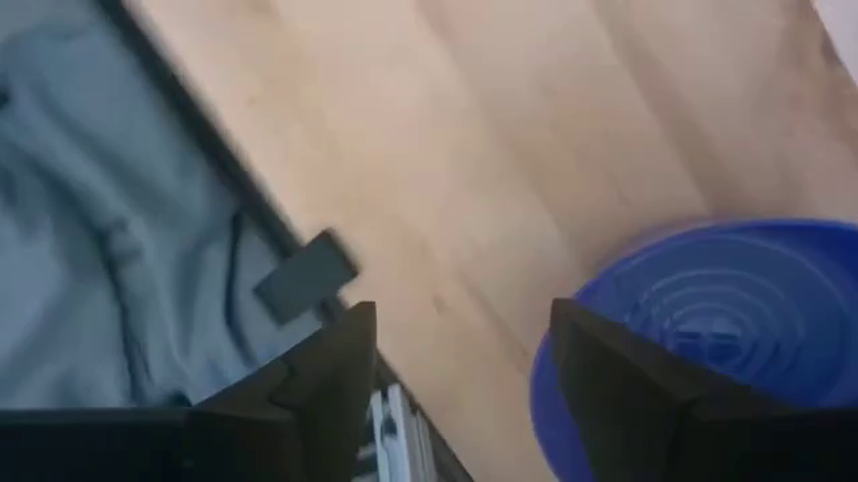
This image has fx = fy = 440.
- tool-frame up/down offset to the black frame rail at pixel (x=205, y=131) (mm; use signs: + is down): -35
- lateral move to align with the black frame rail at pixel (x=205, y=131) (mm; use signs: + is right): -114
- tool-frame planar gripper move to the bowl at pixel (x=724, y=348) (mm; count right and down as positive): (+95, +32)
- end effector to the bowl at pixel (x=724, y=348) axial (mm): 34
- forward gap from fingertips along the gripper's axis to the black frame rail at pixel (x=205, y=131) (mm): 113
